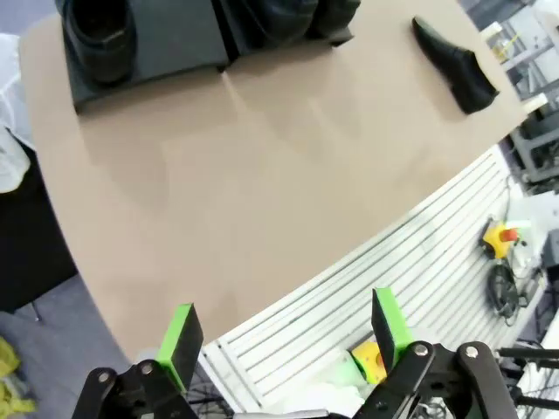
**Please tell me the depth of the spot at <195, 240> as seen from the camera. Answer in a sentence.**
The spot at <195, 240> lies at roughly 39.6 cm from the camera.

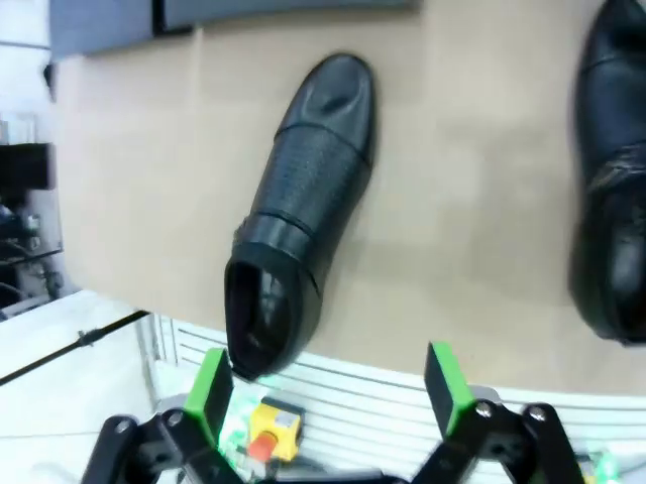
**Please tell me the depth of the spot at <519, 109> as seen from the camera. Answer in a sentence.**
The spot at <519, 109> lies at roughly 24.6 cm from the camera.

